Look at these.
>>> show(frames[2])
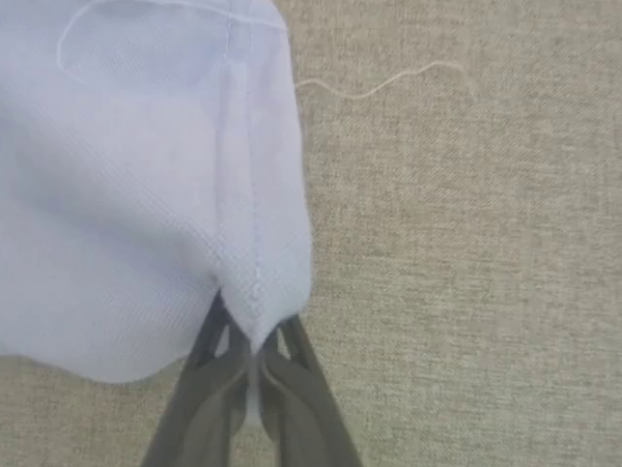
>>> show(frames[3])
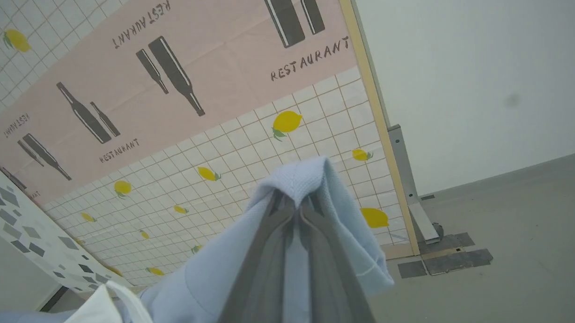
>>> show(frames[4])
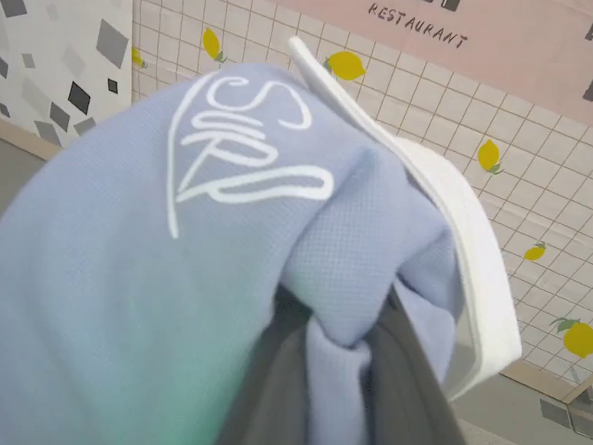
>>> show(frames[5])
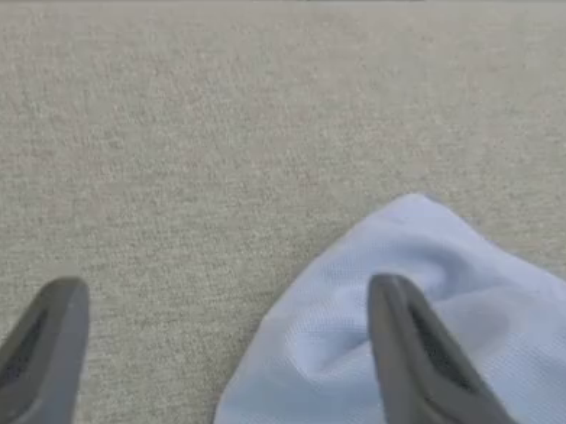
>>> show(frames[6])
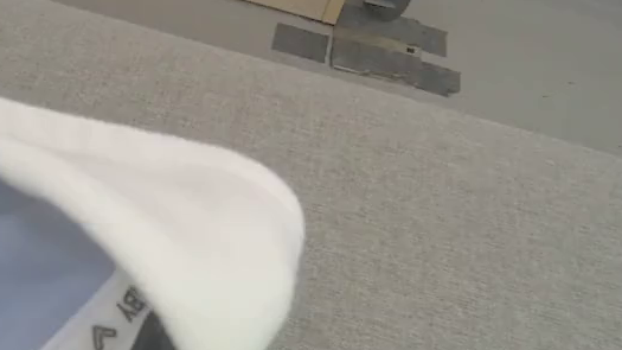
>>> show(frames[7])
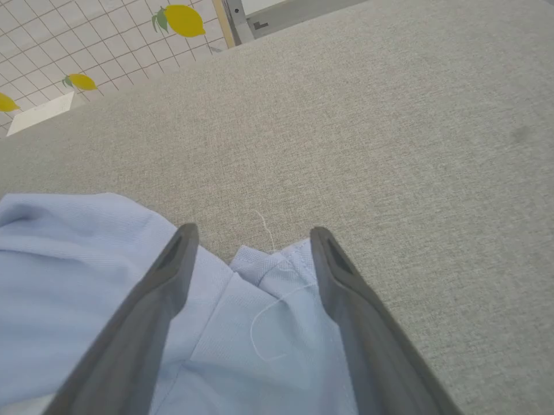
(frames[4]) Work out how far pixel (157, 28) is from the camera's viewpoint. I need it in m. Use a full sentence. Seen from the camera, pixel (157, 28) lies at a depth of 0.794 m.
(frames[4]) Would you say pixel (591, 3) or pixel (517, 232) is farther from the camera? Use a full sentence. Of pixel (591, 3) and pixel (517, 232), the camera is farther from pixel (517, 232).
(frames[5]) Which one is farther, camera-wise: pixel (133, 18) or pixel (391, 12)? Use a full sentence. As for pixel (133, 18) and pixel (391, 12), the farther away is pixel (391, 12).
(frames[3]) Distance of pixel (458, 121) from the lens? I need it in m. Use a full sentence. Pixel (458, 121) appears at a camera distance of 0.664 m.
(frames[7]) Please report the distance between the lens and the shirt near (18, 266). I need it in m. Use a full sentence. The shirt near (18, 266) is at a depth of 0.156 m.
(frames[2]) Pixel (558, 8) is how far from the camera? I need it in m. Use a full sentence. The camera sees pixel (558, 8) at a depth of 0.161 m.
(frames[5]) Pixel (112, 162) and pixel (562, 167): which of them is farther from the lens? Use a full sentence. Comparing how far pixel (112, 162) and pixel (562, 167) are from the camera, the farther is pixel (562, 167).
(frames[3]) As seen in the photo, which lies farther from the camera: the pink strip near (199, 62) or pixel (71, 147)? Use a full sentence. For the pink strip near (199, 62) versus pixel (71, 147), the deeper object is pixel (71, 147).
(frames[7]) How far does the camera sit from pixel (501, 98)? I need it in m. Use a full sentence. The depth at pixel (501, 98) is 0.211 m.
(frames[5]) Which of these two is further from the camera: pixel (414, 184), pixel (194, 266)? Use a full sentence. Of pixel (414, 184) and pixel (194, 266), the camera is farther from pixel (414, 184).
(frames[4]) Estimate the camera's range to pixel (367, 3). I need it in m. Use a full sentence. Judging by eye, pixel (367, 3) is 0.622 m from the camera.
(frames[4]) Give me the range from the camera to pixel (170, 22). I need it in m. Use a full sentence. Pixel (170, 22) appears at a camera distance of 0.776 m.
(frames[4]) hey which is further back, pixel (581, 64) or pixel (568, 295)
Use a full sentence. From the camera's viewpoint, the farther of pixel (581, 64) and pixel (568, 295) is pixel (568, 295).
